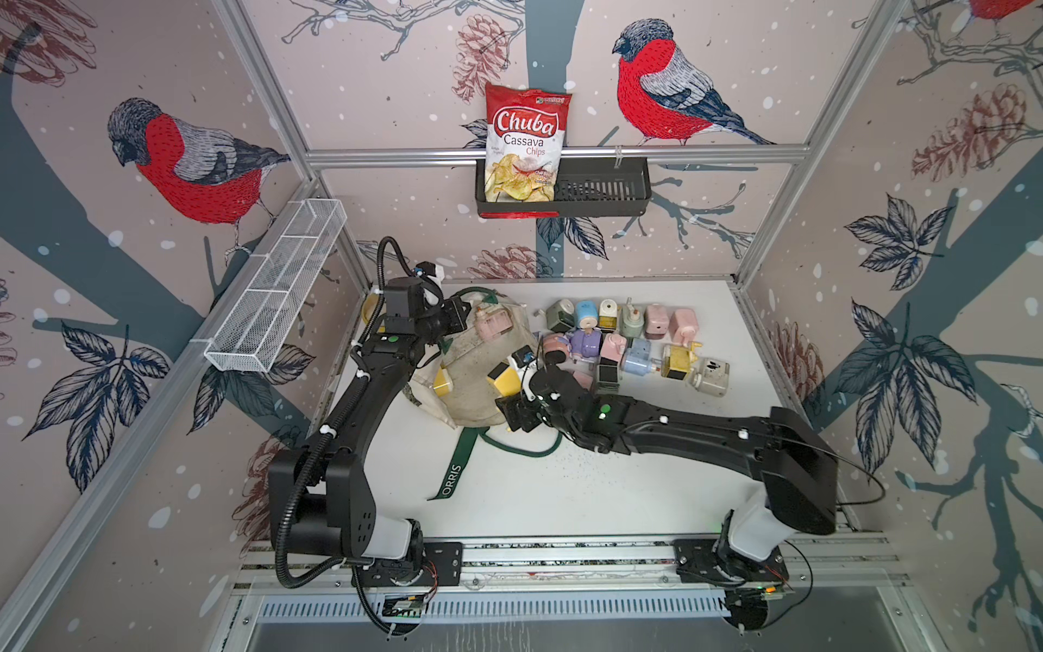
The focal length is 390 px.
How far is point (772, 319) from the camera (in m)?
1.13
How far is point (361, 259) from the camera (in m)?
1.21
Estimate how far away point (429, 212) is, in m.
1.09
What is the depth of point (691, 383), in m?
0.99
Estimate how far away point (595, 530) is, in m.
0.80
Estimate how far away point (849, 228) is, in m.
0.83
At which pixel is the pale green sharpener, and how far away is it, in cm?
(632, 326), 104.7 cm
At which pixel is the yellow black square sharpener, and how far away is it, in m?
(676, 361), 0.993 m
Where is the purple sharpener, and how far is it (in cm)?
(589, 344), 101.0 cm
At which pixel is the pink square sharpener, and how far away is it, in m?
(685, 323), 1.035 m
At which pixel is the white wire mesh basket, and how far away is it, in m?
(244, 342), 0.702 m
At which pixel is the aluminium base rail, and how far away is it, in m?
(515, 580), 0.735 m
